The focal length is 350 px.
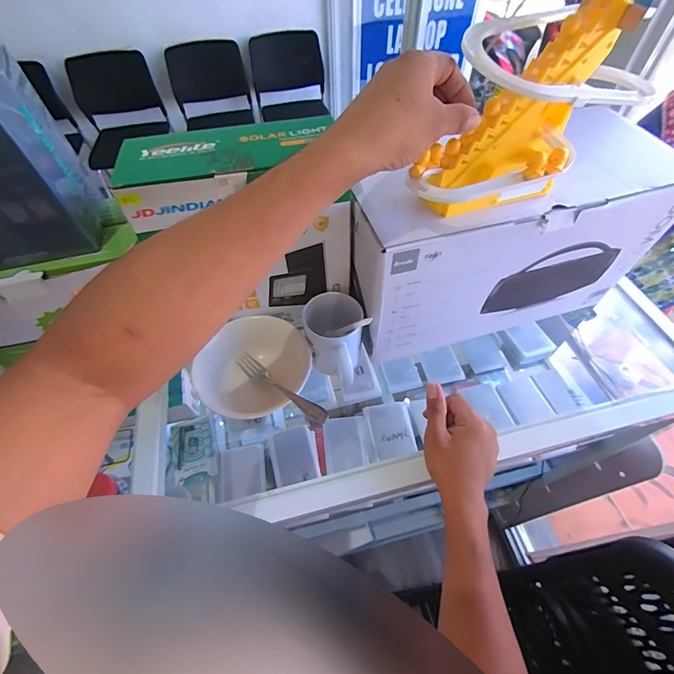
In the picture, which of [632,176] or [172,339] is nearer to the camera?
[172,339]

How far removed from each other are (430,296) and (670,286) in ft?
3.894

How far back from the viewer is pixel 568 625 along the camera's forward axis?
57.6 centimetres

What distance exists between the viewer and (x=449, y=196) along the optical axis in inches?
12.57

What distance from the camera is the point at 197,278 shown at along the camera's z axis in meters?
0.239

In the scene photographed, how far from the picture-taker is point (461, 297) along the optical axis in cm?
45.1

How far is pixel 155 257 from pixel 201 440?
0.566 m

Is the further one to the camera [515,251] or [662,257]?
[662,257]

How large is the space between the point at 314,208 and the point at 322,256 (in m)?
0.184

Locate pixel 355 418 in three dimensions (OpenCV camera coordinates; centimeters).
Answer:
(3.9, 17.1, 73.4)

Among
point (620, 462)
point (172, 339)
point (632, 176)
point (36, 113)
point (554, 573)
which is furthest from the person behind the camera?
point (620, 462)

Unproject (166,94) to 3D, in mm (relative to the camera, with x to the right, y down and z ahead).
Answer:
(-1094, -1557, 2245)

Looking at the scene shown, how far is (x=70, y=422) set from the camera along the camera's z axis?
0.209 m

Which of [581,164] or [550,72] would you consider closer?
[550,72]

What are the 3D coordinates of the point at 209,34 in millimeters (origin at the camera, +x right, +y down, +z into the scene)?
(-768, -1811, 2099)

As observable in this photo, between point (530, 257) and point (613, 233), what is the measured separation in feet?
0.365

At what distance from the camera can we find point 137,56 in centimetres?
208.3

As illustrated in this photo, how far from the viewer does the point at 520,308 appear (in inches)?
20.29

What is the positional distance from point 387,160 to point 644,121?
45.63 inches

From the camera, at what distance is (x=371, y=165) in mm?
267

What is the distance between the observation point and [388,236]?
0.358 metres

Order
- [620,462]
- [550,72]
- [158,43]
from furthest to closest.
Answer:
[158,43] → [620,462] → [550,72]

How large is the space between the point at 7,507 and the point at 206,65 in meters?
2.775
